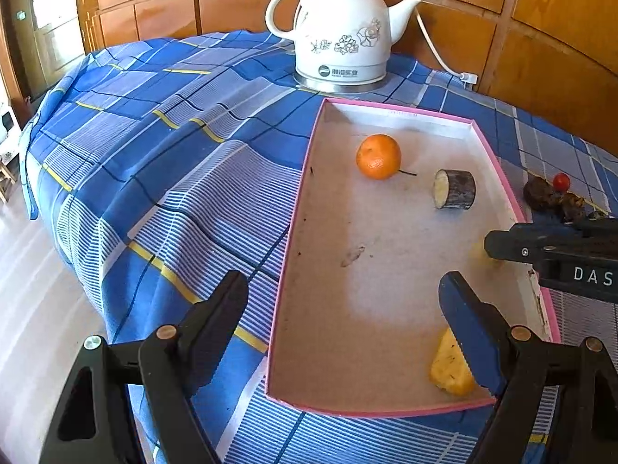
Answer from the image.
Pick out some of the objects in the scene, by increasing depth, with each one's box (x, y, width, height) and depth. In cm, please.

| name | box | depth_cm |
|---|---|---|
| yellow food chunk | [429, 327, 47, 70] | 13.4 |
| shallow pink-edged box | [266, 98, 293, 319] | 17.0 |
| dark cylindrical vegetable piece | [433, 169, 43, 40] | 22.3 |
| orange fruit | [356, 134, 45, 46] | 24.4 |
| red cherry tomato | [552, 172, 18, 21] | 29.1 |

